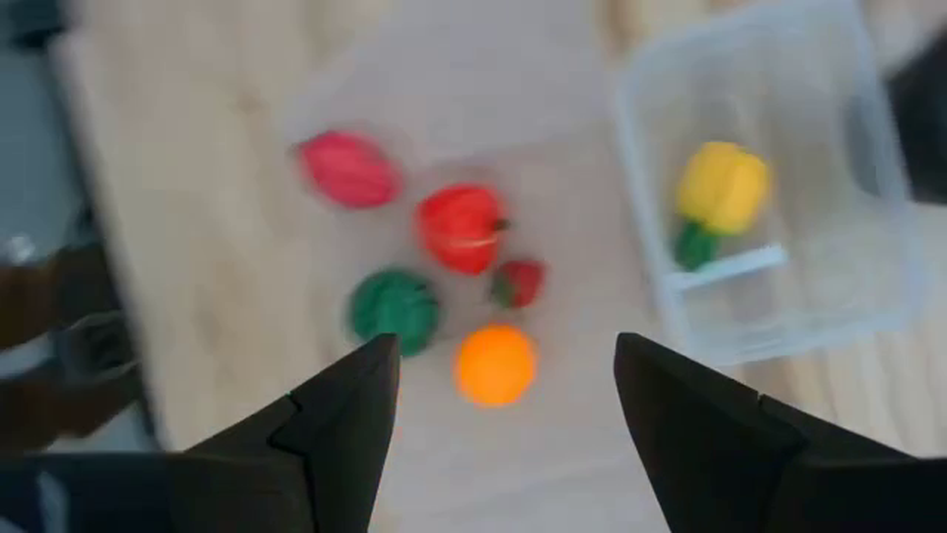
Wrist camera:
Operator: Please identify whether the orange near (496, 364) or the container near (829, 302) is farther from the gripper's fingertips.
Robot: the container
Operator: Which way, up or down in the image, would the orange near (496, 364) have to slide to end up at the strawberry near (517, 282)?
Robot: up
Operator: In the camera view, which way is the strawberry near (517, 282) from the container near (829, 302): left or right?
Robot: left
